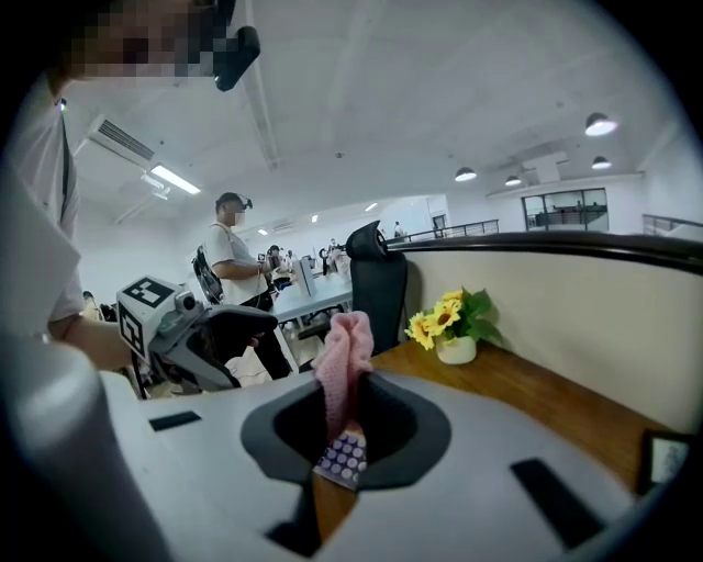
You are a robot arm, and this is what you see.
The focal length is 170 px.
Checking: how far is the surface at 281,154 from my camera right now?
2773 millimeters

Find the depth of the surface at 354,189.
3483 millimeters

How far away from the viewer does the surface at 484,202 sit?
4340 millimeters

